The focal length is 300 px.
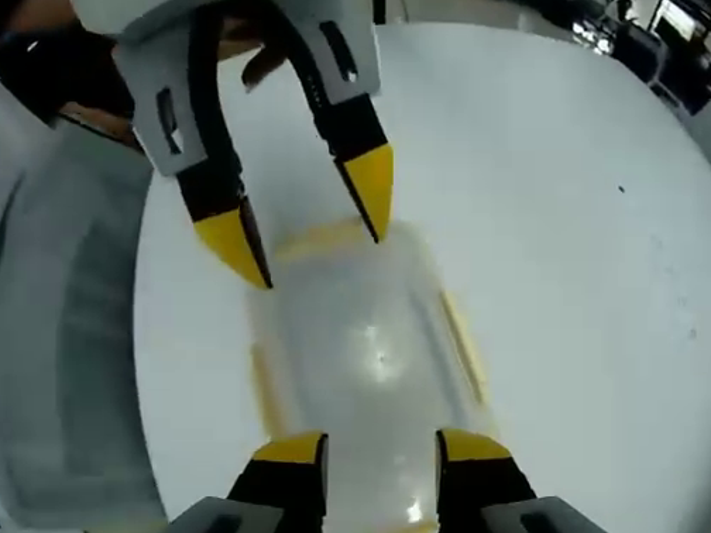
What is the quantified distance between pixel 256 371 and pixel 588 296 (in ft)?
0.97

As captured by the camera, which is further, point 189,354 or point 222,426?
point 189,354

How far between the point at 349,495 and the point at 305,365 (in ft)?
0.34

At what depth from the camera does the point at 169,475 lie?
17.8cm

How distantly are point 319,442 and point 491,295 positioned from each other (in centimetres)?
18.3

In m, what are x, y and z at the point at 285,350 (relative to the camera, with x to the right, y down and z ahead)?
(-0.054, 0.063, 0.218)

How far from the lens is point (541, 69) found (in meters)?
0.38

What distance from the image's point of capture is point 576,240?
0.777 feet

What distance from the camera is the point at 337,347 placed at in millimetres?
216

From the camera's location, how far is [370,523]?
0.16m

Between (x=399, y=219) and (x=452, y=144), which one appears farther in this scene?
(x=452, y=144)

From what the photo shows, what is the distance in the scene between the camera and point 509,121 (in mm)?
309

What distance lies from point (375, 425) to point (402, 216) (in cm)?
17.2

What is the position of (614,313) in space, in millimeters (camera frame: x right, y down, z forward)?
(245, 40, 203)

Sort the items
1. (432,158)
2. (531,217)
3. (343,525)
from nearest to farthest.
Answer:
(343,525), (531,217), (432,158)

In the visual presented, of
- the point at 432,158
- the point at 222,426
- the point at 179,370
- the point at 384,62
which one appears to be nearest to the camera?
the point at 222,426

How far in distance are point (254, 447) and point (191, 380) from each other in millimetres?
79

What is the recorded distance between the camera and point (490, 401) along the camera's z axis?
18.9 centimetres

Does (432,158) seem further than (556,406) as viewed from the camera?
Yes

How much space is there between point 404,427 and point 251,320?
144 mm

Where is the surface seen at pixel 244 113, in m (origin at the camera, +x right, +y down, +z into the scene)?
(-0.151, -0.208, 0.347)

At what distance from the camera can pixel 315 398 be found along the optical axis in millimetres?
202

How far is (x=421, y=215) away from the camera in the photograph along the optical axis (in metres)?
0.26
